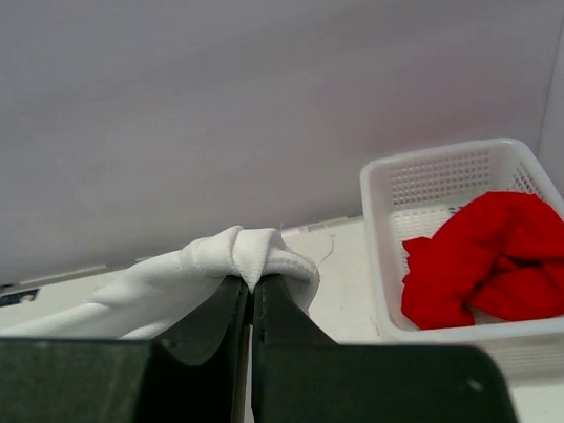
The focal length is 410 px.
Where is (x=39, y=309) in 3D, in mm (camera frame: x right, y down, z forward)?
(-516, 207, 850)

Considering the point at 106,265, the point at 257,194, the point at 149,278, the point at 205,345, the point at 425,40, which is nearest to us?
the point at 205,345

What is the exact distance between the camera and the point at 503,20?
56.9 cm

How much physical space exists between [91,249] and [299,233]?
17.96 inches

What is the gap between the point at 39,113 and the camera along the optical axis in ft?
2.149

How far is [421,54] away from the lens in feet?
1.968

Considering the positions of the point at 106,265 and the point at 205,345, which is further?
the point at 106,265

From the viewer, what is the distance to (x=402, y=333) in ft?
1.608

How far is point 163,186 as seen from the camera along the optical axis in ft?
2.497

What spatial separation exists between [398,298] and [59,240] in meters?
0.698

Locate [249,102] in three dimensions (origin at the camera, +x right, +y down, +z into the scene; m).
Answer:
(-0.051, -0.171, 0.649)

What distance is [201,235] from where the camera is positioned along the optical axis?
85.3 centimetres

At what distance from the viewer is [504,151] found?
0.678 m

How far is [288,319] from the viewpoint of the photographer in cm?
9.0

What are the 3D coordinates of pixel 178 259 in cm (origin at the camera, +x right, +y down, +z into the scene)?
(-3.5, 1.6, 13.9)

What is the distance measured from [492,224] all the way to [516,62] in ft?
0.803

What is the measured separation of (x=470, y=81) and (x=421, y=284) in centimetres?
31.6

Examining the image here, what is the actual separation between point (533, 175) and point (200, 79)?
0.517m

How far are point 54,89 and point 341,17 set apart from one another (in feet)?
1.455

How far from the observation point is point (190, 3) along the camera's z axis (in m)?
0.549

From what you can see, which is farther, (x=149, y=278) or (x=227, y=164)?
(x=227, y=164)

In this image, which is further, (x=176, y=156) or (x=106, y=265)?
(x=106, y=265)

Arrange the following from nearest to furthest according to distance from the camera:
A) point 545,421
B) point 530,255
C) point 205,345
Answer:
point 205,345 < point 545,421 < point 530,255
